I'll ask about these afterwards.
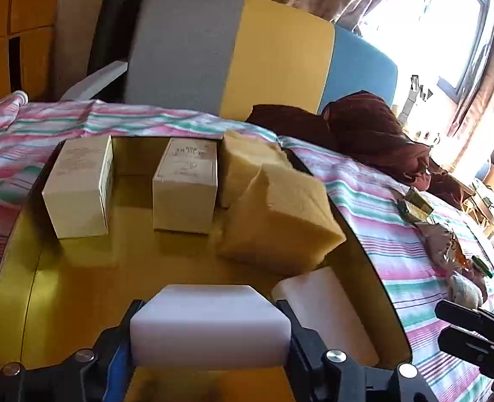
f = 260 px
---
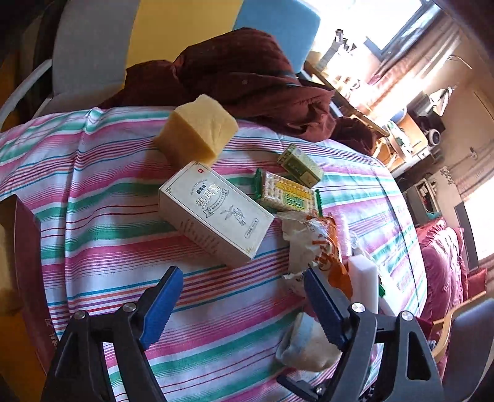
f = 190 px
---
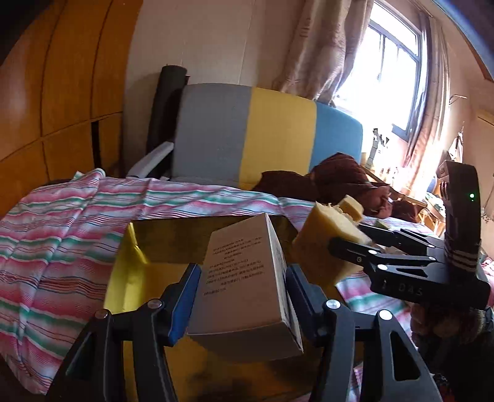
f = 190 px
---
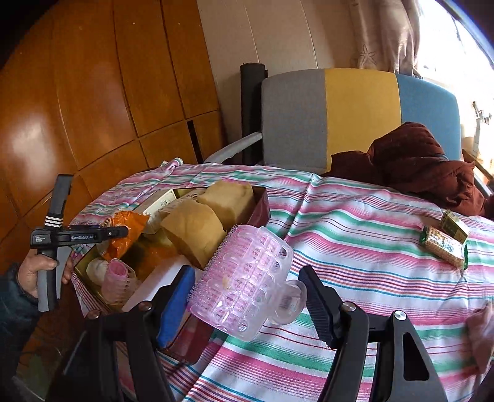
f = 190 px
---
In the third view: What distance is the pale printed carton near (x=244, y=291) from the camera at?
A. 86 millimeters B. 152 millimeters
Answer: A
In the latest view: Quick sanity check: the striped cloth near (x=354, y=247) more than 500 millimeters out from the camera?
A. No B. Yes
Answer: A
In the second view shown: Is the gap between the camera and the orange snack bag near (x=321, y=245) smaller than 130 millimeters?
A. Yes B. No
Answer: B
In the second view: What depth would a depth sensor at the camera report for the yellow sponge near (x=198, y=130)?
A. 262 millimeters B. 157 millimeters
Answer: B
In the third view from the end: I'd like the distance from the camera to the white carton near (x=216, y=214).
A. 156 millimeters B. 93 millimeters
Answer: A
